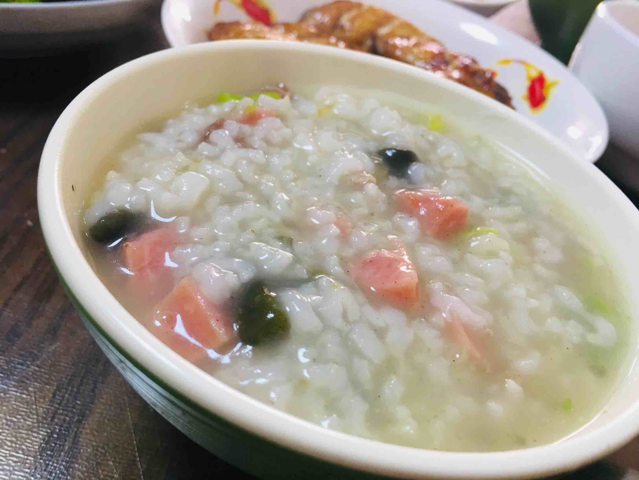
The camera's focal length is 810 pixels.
<question>The green vegetable at [260, 315]: how wide?</question>
<answer>10 millimetres</answer>
<question>Depth estimate for the green vegetable at [260, 315], please.</question>
<answer>180 millimetres</answer>
<question>Measure the green vegetable at [260, 315] to the rice congee at [363, 269], straight line.</question>
<answer>33 millimetres</answer>
<question>Whats the length of the rice congee</question>
<answer>135 millimetres</answer>
